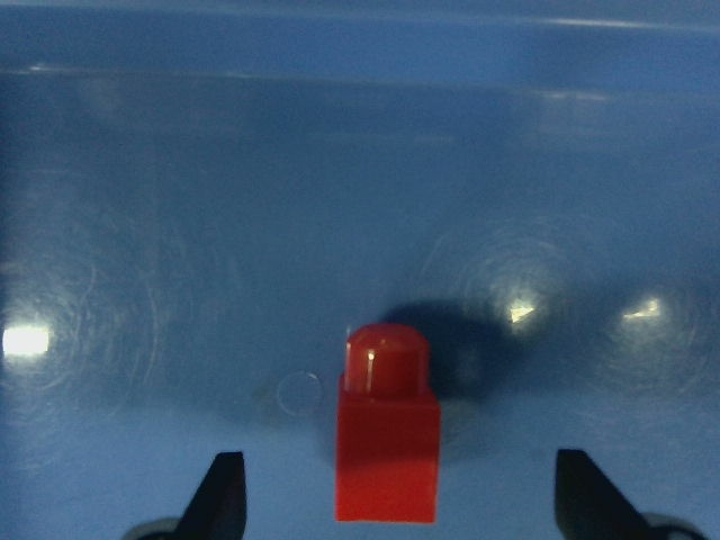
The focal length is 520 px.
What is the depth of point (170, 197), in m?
0.177
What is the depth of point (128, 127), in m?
0.174
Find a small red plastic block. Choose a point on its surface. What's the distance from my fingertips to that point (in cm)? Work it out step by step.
Where the fingertips would meet: at (403, 459), depth ≈ 16.0 cm
Small red plastic block: at (388, 411), depth ≈ 15.4 cm
Forward = object depth - fingertip depth = 15.4 - 16.0 = -0.6 cm
Right of the fingertips ≈ -0.5 cm
Down from the fingertips ≈ -1.7 cm
Distance = √(forward² + right² + down²) = √((-0.6)² + (-0.5)² + (-1.7)²) = 1.9 cm
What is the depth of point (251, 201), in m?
0.178
